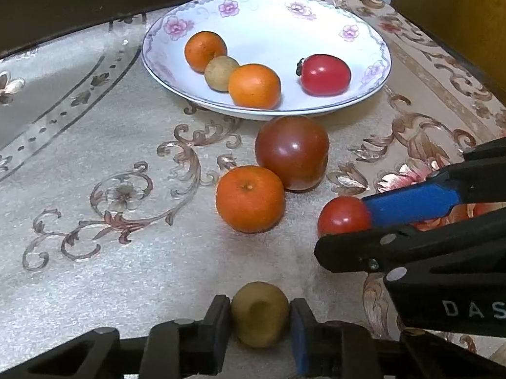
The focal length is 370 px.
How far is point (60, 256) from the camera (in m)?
0.176
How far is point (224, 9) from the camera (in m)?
0.288
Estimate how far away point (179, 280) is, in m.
0.177
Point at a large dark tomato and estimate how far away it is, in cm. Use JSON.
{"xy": [292, 153], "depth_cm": 18.6}
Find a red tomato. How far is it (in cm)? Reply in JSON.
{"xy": [326, 75], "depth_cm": 23.1}
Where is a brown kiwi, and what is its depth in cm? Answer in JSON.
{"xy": [260, 314], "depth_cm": 14.7}
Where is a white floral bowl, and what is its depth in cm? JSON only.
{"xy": [375, 43], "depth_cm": 25.4}
